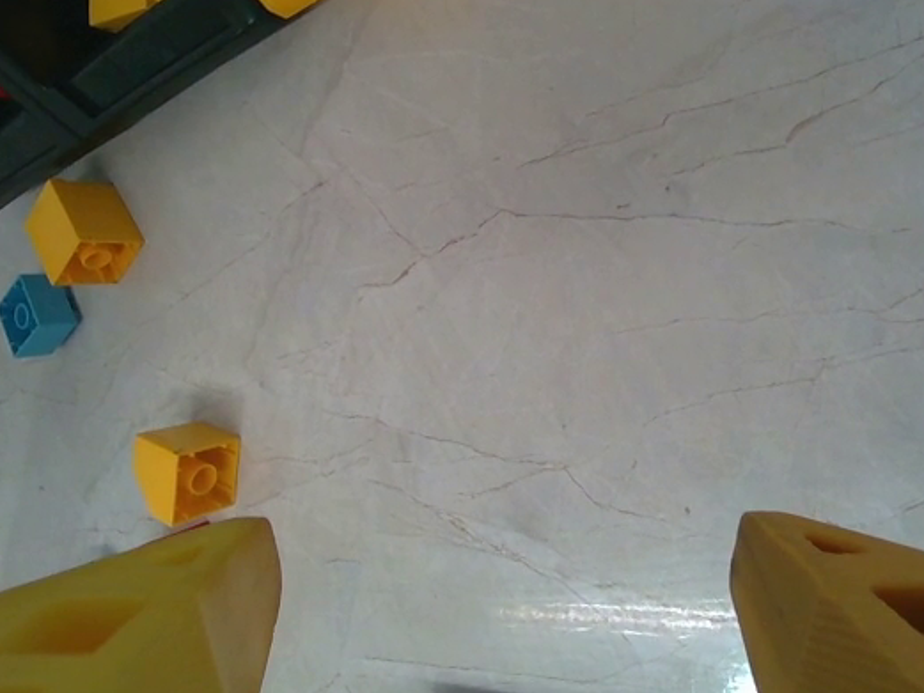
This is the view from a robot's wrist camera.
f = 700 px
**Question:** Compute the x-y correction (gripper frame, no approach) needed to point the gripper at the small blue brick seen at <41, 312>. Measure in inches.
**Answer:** It's 9.0 in left and 3.6 in down in the gripper's frame.

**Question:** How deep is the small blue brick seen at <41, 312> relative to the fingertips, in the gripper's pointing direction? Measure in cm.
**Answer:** Approx. 23.8 cm.

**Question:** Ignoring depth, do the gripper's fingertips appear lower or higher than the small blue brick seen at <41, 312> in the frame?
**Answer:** In the frame, the gripper's fingertips appear lower than the small blue brick seen at <41, 312>.

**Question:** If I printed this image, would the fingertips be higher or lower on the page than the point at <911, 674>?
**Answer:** The fingertips are higher in the image.

